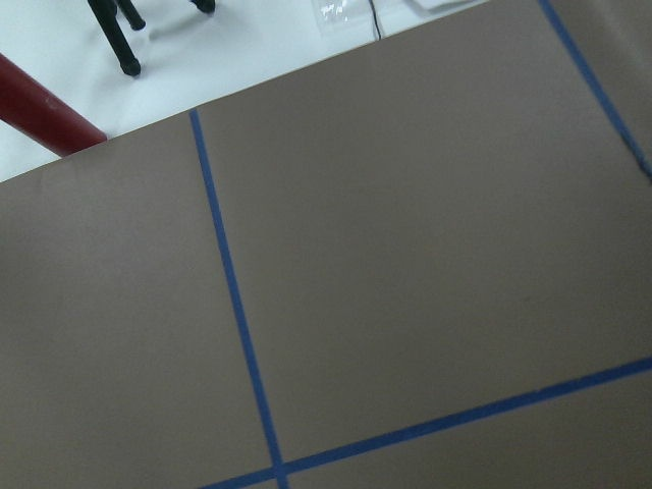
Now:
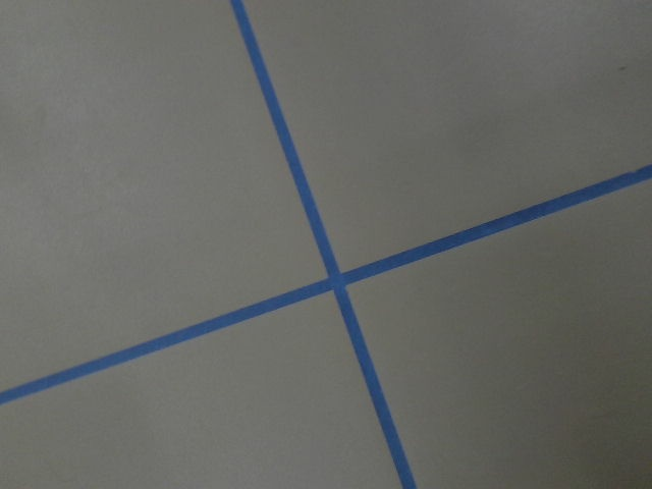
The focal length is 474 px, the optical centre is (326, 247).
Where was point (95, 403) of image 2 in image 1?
out of view
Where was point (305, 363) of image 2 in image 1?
out of view
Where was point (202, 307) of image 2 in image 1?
out of view
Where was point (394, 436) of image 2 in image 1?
out of view
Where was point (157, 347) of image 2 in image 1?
out of view
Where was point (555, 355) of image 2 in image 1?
out of view
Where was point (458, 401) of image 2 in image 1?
out of view
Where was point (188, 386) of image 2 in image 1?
out of view
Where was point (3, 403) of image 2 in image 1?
out of view
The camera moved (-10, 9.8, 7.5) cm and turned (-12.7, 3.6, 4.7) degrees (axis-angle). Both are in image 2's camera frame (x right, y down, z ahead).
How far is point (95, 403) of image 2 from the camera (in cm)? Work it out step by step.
In image 1: out of view, so can't triangulate
Depth by eye ~ 38.7 cm
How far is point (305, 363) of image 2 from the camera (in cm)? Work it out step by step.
In image 1: out of view, so can't triangulate
Depth by eye ~ 36.9 cm
